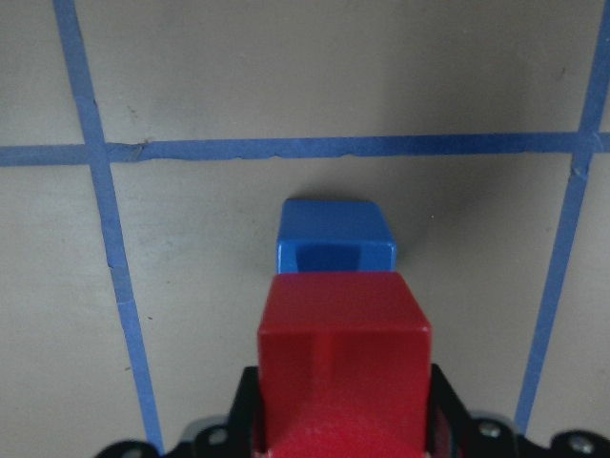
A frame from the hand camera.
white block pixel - No white block in view
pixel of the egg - Egg not visible
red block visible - True
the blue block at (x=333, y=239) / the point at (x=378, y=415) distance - 2.8 inches
